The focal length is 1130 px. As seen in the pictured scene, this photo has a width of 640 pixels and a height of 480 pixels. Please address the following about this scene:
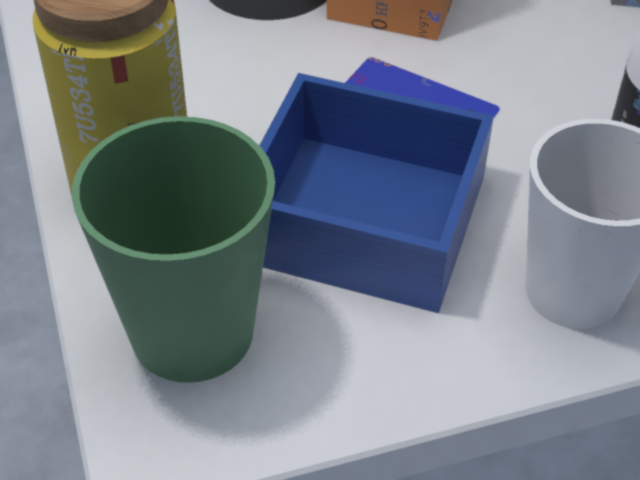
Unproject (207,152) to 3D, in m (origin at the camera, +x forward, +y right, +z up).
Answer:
(0.489, -0.049, 0.038)

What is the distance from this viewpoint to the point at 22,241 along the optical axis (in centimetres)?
141.6

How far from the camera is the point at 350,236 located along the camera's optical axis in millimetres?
518

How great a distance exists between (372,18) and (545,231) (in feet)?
0.78

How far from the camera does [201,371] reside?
50.3 cm

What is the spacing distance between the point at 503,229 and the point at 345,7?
18.7 centimetres

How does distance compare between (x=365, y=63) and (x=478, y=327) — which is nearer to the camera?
(x=478, y=327)

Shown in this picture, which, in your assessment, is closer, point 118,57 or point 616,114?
point 118,57

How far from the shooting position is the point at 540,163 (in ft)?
1.64

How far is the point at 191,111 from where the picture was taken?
632mm

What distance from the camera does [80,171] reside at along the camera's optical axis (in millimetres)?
460

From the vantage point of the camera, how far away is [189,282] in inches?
17.40

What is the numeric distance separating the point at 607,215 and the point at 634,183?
0.083 ft

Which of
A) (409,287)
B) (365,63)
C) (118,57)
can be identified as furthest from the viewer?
(365,63)

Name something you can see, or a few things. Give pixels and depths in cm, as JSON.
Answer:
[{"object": "cup", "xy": [179, 212], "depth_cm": 51.3}]

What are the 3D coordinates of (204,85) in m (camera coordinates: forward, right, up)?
(0.647, -0.066, 0.089)

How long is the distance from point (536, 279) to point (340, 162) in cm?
13.4

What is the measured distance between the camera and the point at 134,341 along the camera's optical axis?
49.8 cm
